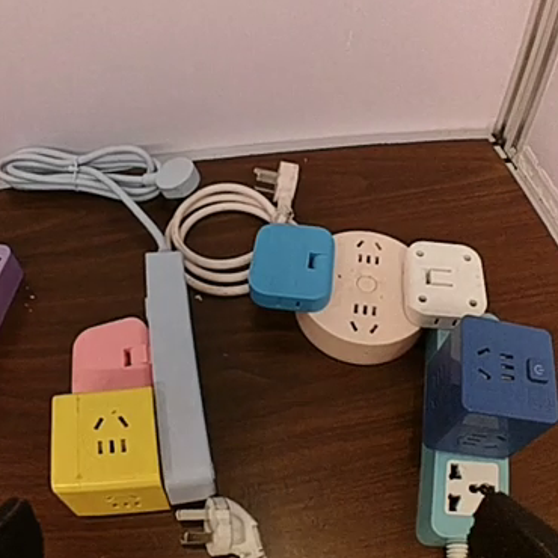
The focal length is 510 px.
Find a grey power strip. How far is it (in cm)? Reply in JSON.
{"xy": [183, 430], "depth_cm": 26.7}
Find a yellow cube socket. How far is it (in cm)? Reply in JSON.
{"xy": [106, 469], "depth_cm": 24.3}
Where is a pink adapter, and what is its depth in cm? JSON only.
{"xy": [112, 352], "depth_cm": 33.4}
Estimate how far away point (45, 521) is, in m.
0.279
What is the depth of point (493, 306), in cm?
37.5
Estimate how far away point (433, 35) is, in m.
0.447
